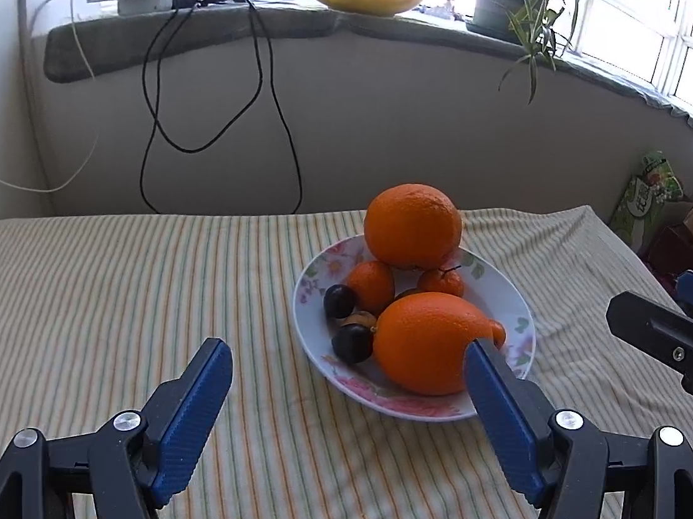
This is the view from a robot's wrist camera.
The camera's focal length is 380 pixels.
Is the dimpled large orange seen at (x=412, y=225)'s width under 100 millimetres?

Yes

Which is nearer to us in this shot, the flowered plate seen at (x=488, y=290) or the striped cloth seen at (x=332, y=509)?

striped cloth

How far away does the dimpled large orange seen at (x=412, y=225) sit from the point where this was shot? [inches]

10.2

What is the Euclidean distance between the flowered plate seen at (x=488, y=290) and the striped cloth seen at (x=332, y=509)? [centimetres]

20.8

